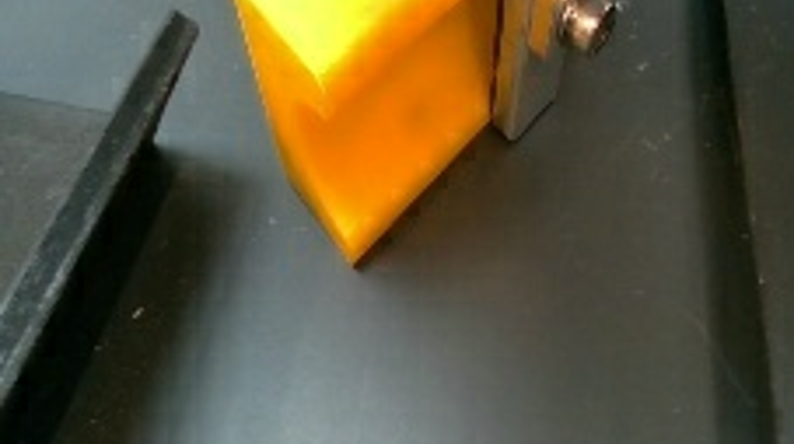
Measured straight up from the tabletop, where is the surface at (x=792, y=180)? 0.018m.
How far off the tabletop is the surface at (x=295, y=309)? 0.000m.
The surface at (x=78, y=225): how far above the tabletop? 0.035m.
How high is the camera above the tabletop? 0.109m.
